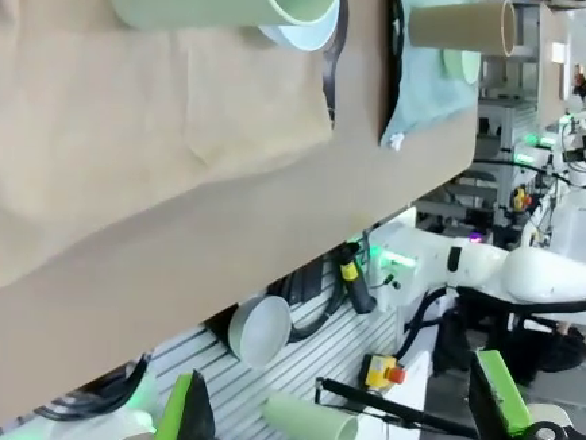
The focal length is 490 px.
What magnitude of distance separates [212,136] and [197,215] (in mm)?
75

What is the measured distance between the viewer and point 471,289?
1.015 meters

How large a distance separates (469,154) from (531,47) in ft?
5.288

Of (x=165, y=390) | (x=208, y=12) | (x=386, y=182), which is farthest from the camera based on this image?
(x=386, y=182)

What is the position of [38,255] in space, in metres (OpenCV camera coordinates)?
(-0.187, 0.028, 0.327)

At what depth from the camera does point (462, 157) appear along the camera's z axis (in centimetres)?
105.6

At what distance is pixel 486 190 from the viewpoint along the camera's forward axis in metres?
2.812

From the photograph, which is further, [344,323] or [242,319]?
[344,323]

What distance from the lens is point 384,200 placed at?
2.505ft

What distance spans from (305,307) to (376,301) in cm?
19.6

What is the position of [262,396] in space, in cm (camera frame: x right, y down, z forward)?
(-5.6, 32.0, 85.2)

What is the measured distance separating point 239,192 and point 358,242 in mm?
490

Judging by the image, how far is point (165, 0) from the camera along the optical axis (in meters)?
0.280

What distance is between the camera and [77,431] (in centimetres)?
48.9

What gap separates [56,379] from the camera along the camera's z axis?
0.354 meters

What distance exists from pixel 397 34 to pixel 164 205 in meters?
0.443

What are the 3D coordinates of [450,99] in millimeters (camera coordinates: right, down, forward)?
(300, -229, 884)

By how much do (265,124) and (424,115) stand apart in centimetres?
39.4

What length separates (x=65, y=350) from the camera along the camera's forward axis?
358mm

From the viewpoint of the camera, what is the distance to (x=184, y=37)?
15.19 inches

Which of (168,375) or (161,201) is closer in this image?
(161,201)

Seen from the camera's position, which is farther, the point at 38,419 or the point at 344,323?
the point at 344,323

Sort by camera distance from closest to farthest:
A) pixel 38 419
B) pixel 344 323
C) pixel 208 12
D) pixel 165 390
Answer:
pixel 208 12 → pixel 38 419 → pixel 165 390 → pixel 344 323
